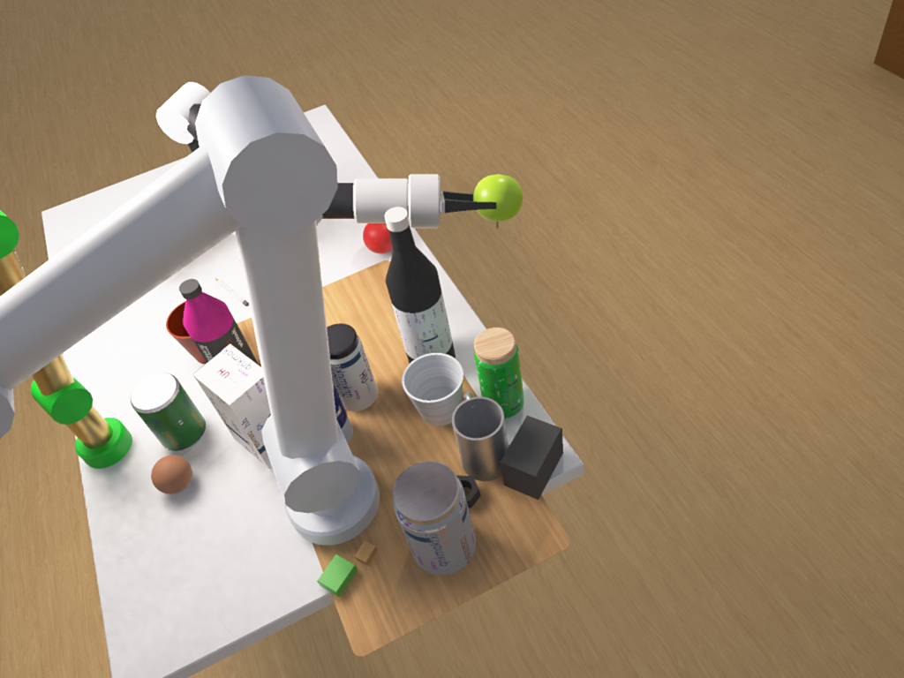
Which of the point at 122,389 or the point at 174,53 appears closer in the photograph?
the point at 122,389

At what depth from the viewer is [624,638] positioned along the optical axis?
1603 millimetres

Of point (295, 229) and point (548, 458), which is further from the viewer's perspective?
point (548, 458)

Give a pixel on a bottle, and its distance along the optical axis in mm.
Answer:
(416, 293), 1046 mm

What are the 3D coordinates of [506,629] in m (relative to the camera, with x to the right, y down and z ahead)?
(0.119, 0.639, 1.650)

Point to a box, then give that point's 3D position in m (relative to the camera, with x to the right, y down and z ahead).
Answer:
(532, 457), at (0.107, 0.157, 0.993)

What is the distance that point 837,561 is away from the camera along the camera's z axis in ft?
5.403

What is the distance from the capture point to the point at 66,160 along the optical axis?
10.407 feet

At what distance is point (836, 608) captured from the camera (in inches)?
62.32

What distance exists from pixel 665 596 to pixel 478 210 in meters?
1.034

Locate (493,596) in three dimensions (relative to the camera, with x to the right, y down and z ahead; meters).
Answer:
(0.095, 0.583, 1.702)

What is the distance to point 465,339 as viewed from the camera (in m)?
1.228

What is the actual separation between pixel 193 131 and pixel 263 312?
55.3 centimetres

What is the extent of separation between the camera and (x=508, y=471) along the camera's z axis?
1.005 meters

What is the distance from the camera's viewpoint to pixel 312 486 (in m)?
0.921

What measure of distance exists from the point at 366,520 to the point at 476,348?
0.277 meters

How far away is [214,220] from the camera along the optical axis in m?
0.649

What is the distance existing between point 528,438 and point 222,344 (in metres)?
0.486

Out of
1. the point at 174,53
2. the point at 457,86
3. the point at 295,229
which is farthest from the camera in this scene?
the point at 174,53
